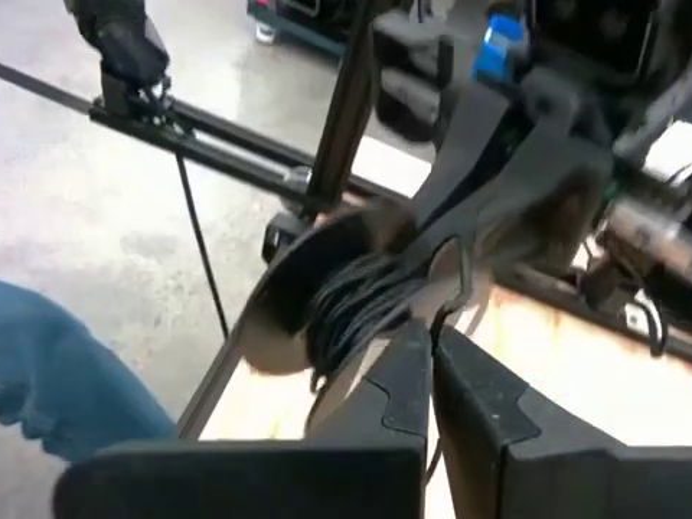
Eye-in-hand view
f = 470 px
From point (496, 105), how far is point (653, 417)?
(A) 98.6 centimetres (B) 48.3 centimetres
B
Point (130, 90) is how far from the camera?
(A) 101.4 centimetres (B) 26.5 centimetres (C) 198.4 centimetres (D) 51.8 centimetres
D
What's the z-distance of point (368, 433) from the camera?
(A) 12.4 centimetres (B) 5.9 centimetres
B
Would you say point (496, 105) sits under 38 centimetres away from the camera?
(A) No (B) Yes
B
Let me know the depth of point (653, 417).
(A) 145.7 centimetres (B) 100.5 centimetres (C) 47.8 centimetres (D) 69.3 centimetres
C
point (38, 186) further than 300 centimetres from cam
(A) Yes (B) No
B
